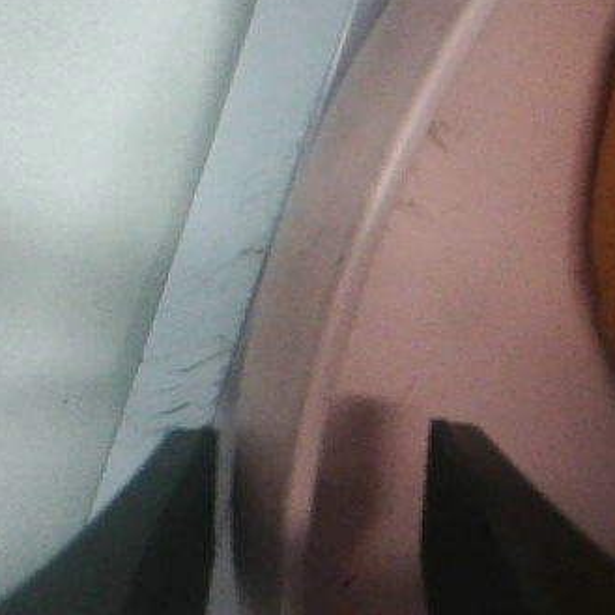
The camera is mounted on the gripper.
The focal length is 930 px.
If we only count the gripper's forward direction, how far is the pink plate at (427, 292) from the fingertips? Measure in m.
~0.033 m

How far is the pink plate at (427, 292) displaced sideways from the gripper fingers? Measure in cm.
1.7 cm right

